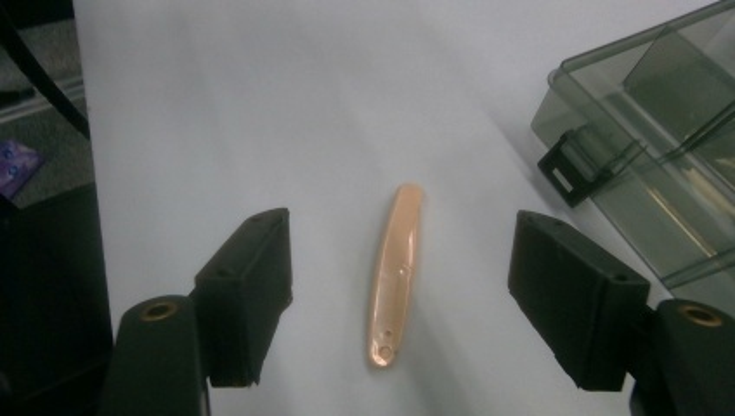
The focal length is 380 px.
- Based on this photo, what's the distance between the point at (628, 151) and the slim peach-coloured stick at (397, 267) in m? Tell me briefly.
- Just about 0.103 meters.
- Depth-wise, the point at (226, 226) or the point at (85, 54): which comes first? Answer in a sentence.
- The point at (226, 226) is closest.
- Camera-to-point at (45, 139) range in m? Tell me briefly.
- Maybe 1.017 meters.
